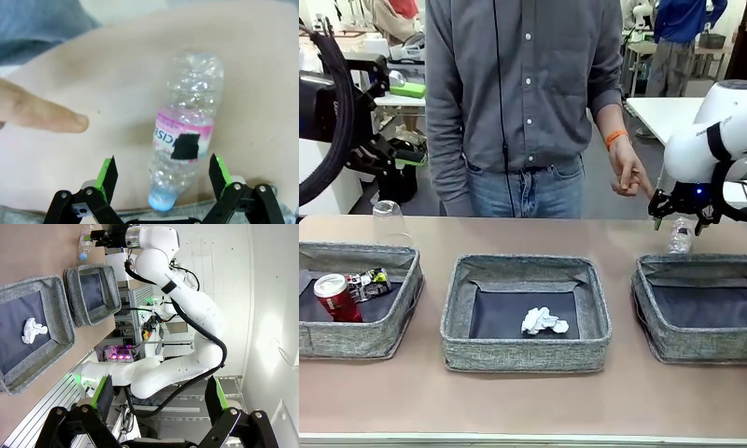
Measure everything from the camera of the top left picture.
true width of the bottle near (186, 144) ... 51 millimetres
the bottle near (186, 144) z-depth ... 136 millimetres
